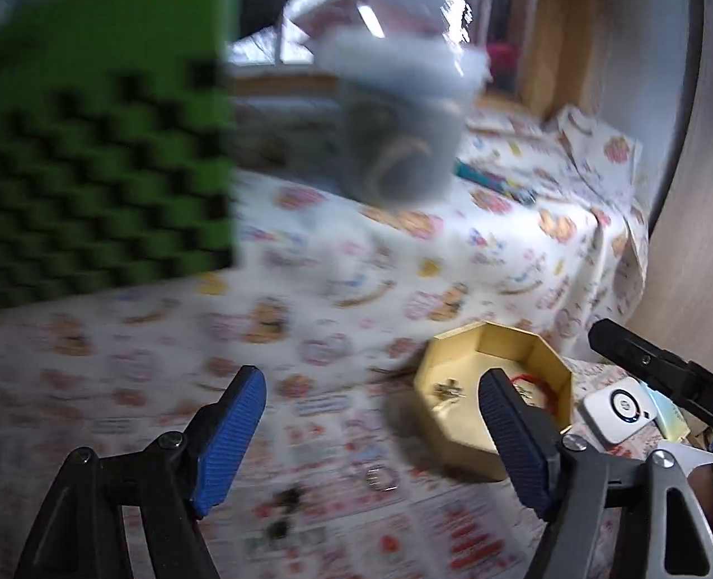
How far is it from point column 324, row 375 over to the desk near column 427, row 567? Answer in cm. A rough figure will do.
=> approx. 16 centimetres
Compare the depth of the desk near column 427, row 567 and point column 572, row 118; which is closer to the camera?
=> the desk near column 427, row 567
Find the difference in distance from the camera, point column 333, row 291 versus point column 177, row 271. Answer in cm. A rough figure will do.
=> approx. 7 centimetres
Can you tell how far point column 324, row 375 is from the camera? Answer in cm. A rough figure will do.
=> approx. 25 centimetres
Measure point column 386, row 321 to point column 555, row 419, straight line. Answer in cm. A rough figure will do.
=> approx. 16 centimetres
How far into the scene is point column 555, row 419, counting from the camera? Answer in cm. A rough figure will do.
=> approx. 23 centimetres
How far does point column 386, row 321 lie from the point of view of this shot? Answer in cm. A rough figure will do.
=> approx. 24 centimetres
